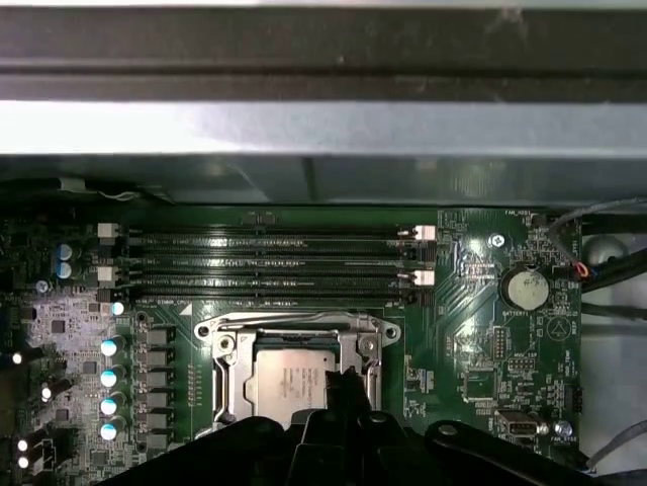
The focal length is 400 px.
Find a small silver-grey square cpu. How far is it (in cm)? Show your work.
Position in the image: (294, 383)
Edge pixels: (288, 420), (293, 350)
Apparent size = sqrt((293 - 288)**2 + (420 - 350)**2) = 70 px
Actual size ~ 3.4 cm
Depth = focal length * actual size / apparent size = 400 * 3.4 / 70 = 19.4 cm
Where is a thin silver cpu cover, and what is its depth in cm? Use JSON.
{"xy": [294, 327], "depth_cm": 19.9}
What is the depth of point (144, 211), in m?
0.202
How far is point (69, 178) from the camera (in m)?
0.156
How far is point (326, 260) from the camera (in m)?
0.200
